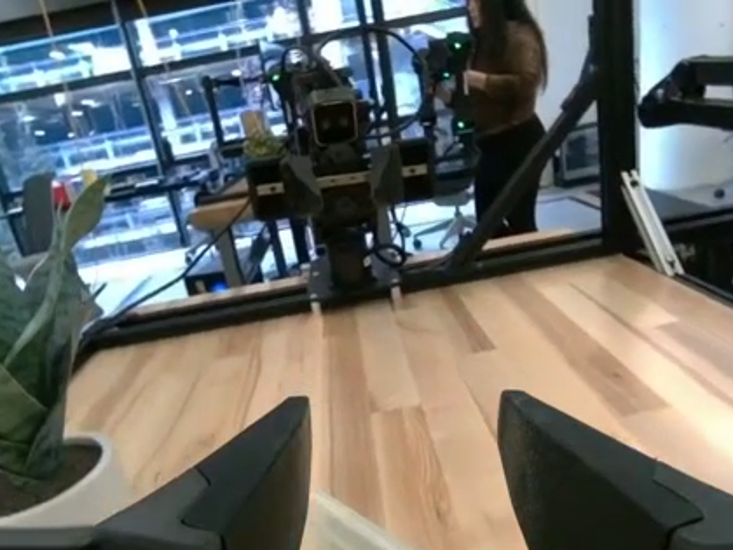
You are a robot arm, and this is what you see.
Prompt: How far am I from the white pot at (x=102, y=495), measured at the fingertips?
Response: 279 mm

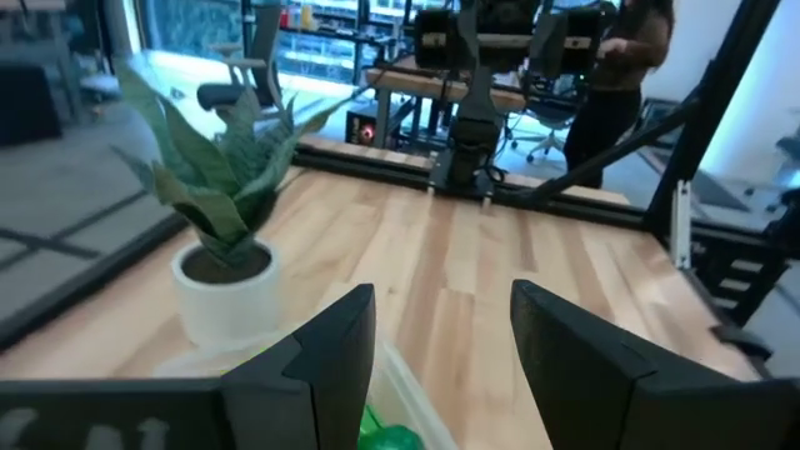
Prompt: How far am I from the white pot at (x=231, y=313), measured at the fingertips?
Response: 307 mm

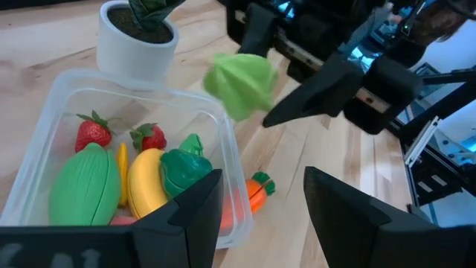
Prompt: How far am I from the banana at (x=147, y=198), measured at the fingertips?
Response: 145 mm

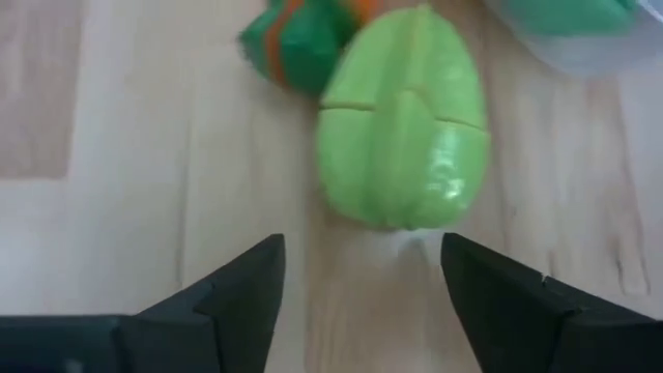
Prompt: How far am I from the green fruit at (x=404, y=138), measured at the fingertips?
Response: 38 mm

